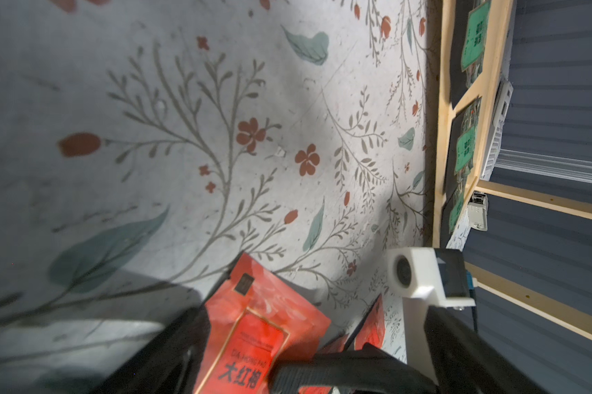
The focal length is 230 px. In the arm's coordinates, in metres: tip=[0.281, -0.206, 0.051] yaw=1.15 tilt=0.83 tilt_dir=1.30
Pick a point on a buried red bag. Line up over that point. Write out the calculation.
Buried red bag: at (267, 324)
Going straight down, the gripper lands at: (263, 276)
Offset right in the picture ≈ -0.002 m
Offset up in the picture ≈ -0.028 m
Picture right, in the arm's axes = (cos(yaw), sin(yaw)) = (cos(1.15), sin(1.15)) = (0.408, 0.913)
Picture up, in the arm's axes = (-sin(yaw), cos(yaw)) = (-0.913, 0.408)
Move = offset right × picture right + offset up × picture up = -0.002 × (0.408, 0.913) + (-0.028) × (-0.913, 0.408) = (0.025, -0.013) m
New position = tip + move = (0.281, -0.206) + (0.025, -0.013) = (0.306, -0.219) m
Distance to move = √(0.025² + (-0.013)²) = 0.028 m
Lined up before the move (within 0.02 m)? 0.028 ≥ 0.02, so no
